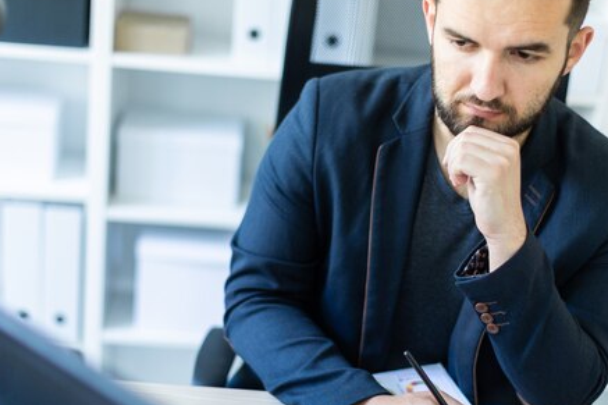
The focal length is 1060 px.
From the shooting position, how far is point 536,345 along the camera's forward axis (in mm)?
1317

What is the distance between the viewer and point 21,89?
2639 mm

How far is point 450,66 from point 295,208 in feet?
0.96

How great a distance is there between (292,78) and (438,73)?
1.25ft

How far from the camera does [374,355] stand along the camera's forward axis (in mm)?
1514

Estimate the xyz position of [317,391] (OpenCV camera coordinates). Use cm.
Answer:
(2, 23, 127)

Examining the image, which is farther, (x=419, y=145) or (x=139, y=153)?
(x=139, y=153)

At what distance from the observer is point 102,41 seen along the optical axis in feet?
7.73

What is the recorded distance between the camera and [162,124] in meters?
2.52

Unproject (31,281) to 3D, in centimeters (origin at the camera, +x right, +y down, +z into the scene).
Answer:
(-65, 19, 252)

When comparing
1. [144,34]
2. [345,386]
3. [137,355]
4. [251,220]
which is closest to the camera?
[345,386]

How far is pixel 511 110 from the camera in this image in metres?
1.39

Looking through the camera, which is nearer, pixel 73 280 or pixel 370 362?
pixel 370 362

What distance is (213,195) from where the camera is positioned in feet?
8.28

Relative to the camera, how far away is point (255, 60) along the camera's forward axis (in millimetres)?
2414

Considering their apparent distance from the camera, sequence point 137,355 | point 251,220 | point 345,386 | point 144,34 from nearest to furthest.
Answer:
point 345,386 < point 251,220 < point 144,34 < point 137,355

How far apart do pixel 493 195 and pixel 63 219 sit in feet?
4.61

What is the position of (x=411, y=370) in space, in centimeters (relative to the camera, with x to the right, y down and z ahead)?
(14, 23, 141)

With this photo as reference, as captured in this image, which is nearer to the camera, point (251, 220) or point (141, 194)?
point (251, 220)

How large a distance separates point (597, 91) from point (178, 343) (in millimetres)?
1155

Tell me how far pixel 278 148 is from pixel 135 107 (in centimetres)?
126

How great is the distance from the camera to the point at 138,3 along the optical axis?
2.62 m

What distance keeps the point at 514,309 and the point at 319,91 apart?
45 centimetres
